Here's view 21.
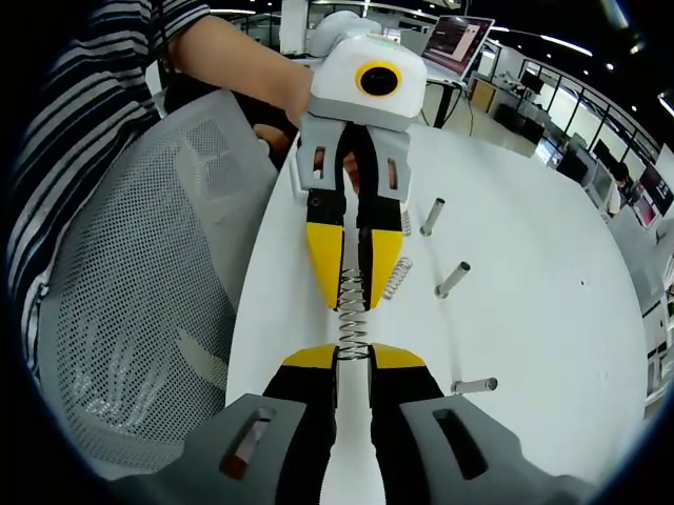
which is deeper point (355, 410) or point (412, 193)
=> point (412, 193)
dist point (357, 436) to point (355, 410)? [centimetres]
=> around 2.6 centimeters
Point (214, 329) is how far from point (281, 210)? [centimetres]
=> around 17.6 centimeters
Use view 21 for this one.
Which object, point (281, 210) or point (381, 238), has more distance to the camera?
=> point (281, 210)
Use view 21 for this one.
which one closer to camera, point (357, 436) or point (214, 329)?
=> point (357, 436)
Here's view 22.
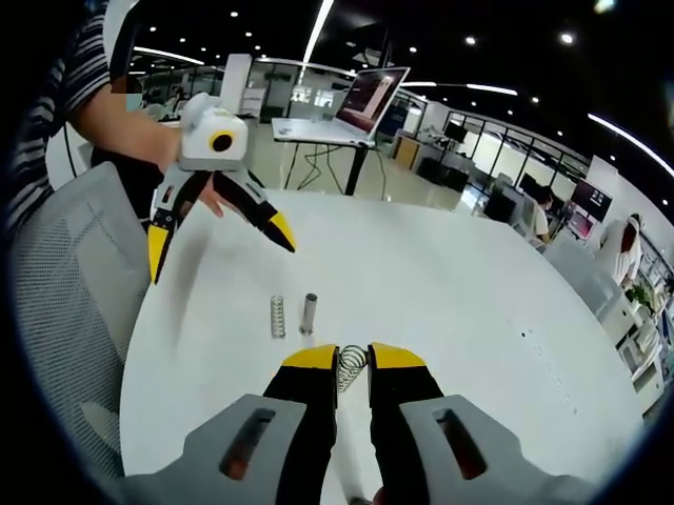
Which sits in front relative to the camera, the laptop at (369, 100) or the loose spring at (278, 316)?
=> the loose spring
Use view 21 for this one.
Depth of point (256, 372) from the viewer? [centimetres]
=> around 17.0 centimeters
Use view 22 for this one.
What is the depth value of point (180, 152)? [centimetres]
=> around 16.8 centimeters
